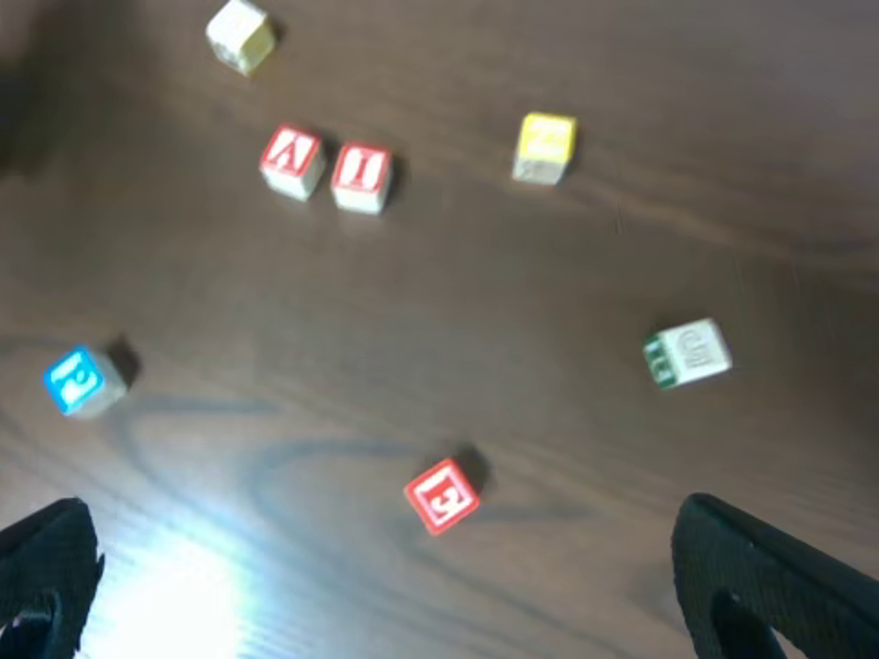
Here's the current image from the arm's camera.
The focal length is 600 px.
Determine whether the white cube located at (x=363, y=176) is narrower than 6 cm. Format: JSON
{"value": true}
